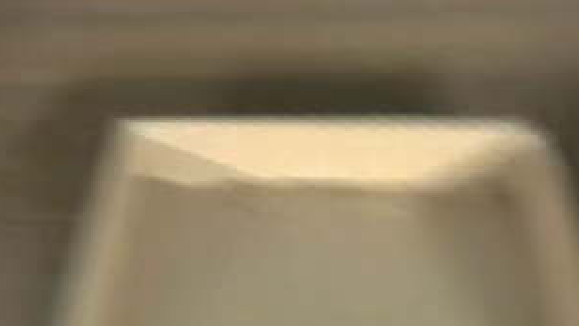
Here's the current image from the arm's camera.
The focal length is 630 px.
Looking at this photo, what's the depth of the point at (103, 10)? approx. 38.8 cm
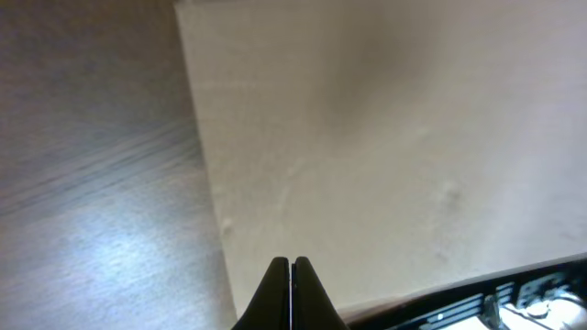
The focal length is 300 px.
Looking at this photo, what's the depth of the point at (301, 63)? approx. 21.0 cm
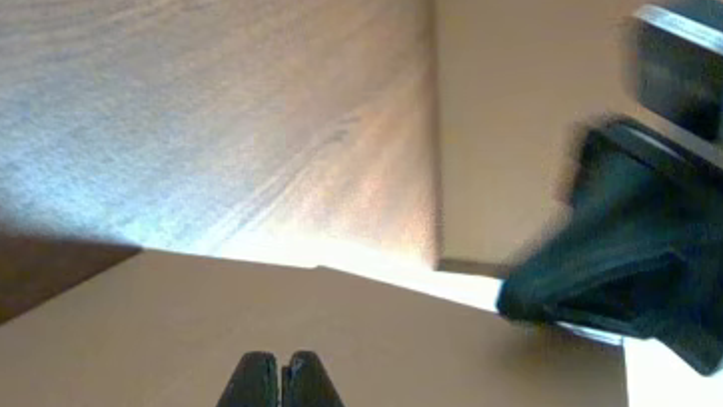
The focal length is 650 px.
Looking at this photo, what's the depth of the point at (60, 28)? approx. 27.2 cm
